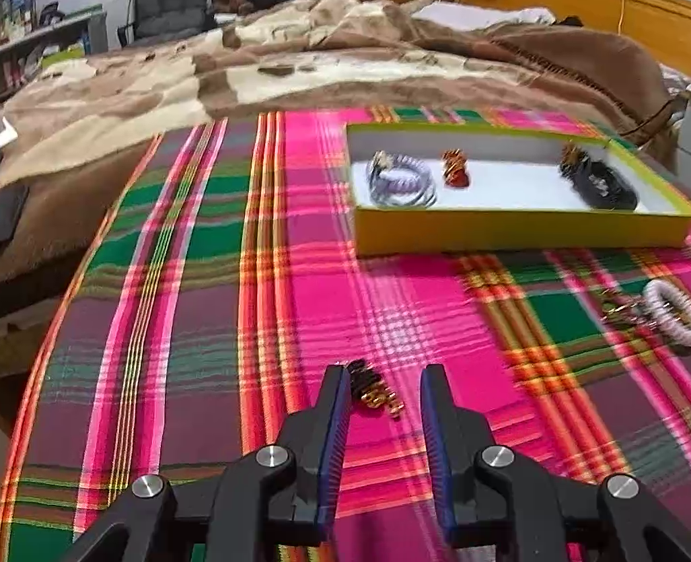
Out of the small dark-and-gold earring at (371,390) and the spot at (540,194), closest to the camera is the small dark-and-gold earring at (371,390).
The camera sees the spot at (425,192) at a depth of 31cm.
The distance of the spot at (548,461) from the spot at (540,194) is about 24cm.
The nearer to the camera, of the spot at (402,281) and the spot at (56,290), is the spot at (402,281).
